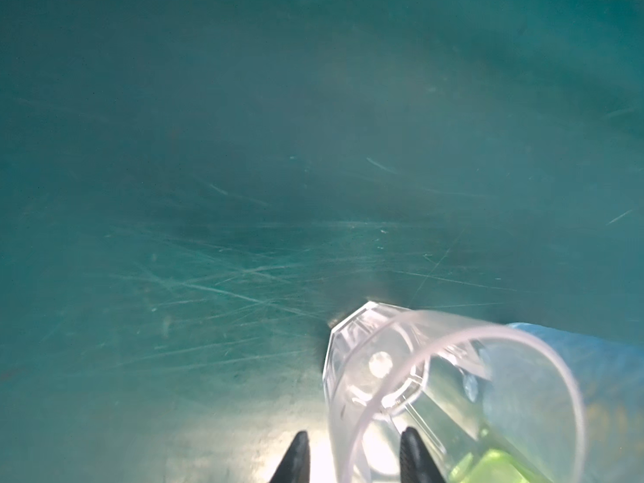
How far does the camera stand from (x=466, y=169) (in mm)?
167

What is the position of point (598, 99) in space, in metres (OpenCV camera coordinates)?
(0.179, -0.085, 0.180)

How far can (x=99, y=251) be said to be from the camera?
0.143m

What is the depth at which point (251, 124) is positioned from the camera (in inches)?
5.97

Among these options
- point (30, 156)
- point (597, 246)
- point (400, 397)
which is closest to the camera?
point (30, 156)

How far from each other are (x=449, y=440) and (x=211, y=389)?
14.0cm

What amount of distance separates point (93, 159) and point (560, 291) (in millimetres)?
268

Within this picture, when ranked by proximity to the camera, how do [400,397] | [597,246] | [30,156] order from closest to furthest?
[30,156] → [400,397] → [597,246]

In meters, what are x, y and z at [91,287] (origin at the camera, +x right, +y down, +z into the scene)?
(-0.102, 0.020, 0.142)

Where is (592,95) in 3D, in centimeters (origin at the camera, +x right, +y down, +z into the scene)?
(17.4, -8.7, 17.9)

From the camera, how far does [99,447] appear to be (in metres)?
0.142

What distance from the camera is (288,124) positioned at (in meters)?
0.154

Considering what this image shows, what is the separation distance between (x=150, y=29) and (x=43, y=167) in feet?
0.233

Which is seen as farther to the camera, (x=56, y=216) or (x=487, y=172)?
(x=487, y=172)

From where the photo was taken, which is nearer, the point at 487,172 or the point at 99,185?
the point at 99,185

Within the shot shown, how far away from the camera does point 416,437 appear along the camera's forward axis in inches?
3.17

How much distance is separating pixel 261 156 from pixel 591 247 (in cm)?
21.9

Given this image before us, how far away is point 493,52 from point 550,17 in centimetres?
4.5

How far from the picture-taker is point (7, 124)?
13.9 cm

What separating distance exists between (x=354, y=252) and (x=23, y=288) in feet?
0.481

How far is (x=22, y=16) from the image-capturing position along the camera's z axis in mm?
140

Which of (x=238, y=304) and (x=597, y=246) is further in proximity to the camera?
(x=597, y=246)

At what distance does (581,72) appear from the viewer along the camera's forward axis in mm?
178
